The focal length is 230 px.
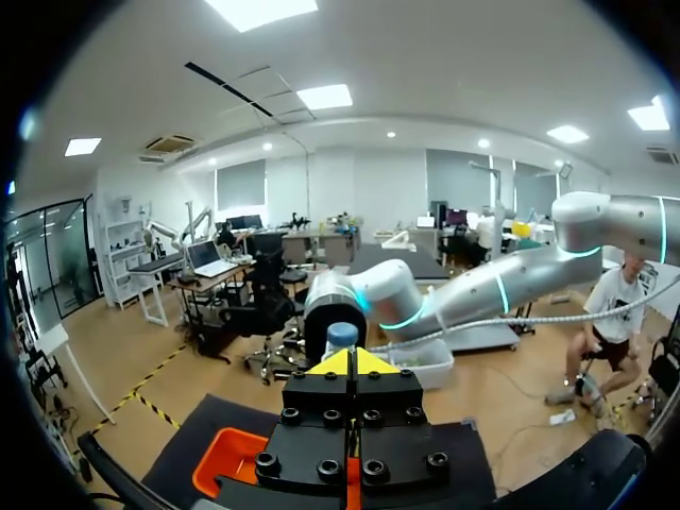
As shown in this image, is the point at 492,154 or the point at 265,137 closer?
the point at 265,137

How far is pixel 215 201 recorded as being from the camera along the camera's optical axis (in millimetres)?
5154

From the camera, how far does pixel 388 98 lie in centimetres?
226.2

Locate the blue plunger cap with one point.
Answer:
(341, 337)

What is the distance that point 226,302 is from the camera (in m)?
2.198

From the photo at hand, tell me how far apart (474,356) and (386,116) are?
3261 mm

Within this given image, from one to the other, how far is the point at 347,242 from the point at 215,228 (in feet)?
6.669

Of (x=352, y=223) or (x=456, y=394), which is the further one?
(x=352, y=223)

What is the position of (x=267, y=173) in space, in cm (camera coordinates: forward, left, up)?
(482.7, 200.4, 221.4)

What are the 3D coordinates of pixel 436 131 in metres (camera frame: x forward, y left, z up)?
(3.078, -1.419, 2.246)

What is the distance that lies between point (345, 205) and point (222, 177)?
3497 millimetres

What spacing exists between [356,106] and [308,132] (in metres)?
1.030

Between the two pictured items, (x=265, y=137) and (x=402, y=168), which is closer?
(x=265, y=137)

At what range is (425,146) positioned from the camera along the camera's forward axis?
13.425ft

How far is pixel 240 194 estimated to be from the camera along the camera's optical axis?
5050mm

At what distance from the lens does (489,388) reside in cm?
123.6

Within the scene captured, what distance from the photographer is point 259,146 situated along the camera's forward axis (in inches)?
142.14

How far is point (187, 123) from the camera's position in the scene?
2005 mm
